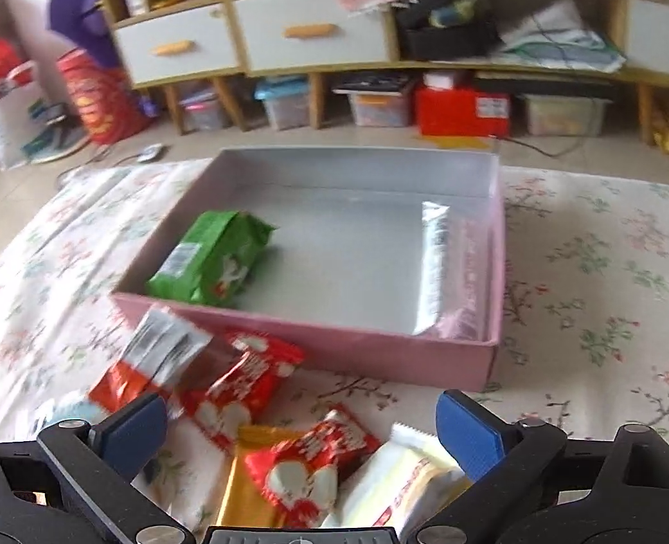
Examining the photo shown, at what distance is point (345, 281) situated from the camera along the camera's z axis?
1.127 feet

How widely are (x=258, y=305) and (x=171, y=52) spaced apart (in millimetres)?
1061

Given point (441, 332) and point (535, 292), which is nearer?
point (441, 332)

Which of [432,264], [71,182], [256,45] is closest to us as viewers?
[432,264]

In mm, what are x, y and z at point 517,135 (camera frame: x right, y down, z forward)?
(440, -325, 1058)

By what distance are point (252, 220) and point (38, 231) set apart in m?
0.295

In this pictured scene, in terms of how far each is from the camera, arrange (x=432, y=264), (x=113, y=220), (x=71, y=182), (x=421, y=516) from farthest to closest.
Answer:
(x=71, y=182) → (x=113, y=220) → (x=432, y=264) → (x=421, y=516)

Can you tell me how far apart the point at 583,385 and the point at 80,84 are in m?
1.570

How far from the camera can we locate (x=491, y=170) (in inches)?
14.36

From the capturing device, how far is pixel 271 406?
275 millimetres

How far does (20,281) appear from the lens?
1.321ft

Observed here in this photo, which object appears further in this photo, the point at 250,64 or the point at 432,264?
the point at 250,64

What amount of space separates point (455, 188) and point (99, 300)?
12.18 inches

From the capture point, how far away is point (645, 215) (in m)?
0.348

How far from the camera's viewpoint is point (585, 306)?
29.2 cm

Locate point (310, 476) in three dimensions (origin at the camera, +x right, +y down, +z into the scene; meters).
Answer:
(-0.010, 0.096, 0.211)

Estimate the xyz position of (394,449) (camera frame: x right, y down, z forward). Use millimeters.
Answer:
(30, 85, 220)

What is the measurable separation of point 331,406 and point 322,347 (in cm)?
3.6

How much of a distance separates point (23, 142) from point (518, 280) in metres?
1.809

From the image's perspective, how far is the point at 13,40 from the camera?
146.7cm

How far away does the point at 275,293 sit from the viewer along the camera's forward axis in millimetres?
344

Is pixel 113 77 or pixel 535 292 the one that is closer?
pixel 535 292

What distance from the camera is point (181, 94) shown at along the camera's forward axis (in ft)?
4.214
